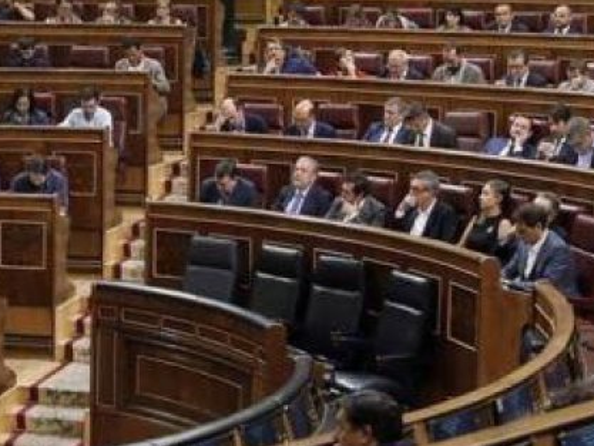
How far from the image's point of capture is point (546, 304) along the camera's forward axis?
6.64 meters

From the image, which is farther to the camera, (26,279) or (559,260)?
(26,279)

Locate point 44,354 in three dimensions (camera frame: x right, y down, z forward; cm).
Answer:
(-146, 76, 938)

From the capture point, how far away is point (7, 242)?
9.35 m

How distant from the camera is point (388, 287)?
7.82m

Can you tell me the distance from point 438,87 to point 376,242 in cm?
264

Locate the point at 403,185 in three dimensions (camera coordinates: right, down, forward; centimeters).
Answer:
(61, -21, 921)

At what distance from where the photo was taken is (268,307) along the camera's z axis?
27.0 feet

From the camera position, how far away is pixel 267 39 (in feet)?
41.6

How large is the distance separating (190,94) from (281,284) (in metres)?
5.11

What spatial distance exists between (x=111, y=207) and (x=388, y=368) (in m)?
3.53

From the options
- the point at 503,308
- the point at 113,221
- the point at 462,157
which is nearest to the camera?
the point at 503,308

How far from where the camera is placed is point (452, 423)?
4.77 m

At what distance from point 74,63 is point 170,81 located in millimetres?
751

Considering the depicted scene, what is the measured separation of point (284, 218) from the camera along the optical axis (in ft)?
27.7

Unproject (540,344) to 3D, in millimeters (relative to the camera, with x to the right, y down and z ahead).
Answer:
(994, 493, 6565)

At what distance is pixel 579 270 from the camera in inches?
308

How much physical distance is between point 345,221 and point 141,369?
4.33 feet

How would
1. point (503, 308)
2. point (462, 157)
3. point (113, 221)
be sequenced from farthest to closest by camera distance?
point (113, 221) → point (462, 157) → point (503, 308)

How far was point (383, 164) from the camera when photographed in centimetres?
933

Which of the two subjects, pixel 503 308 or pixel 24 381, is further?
pixel 24 381

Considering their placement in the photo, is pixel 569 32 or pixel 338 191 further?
pixel 569 32

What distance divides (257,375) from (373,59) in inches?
205
